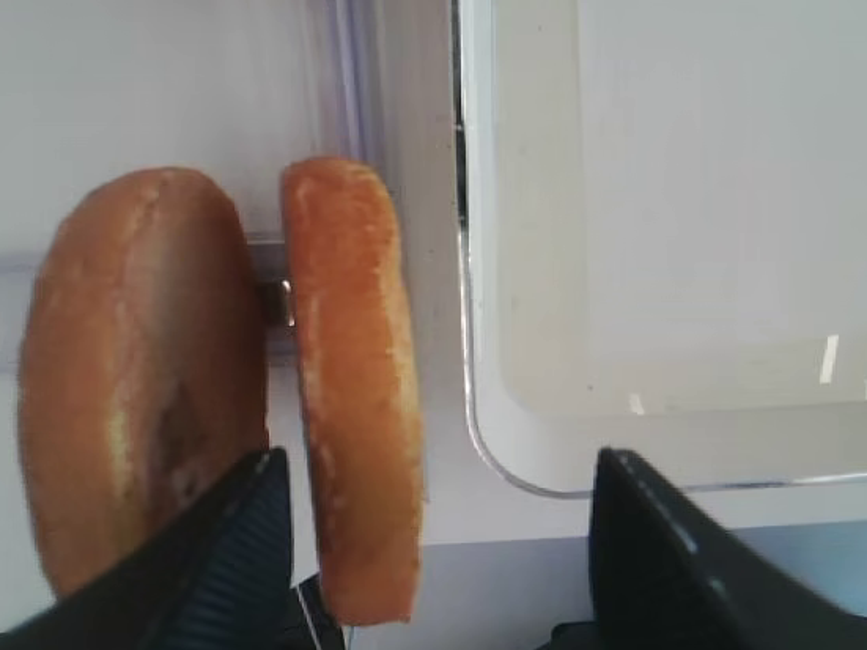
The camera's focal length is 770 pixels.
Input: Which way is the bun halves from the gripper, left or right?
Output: left
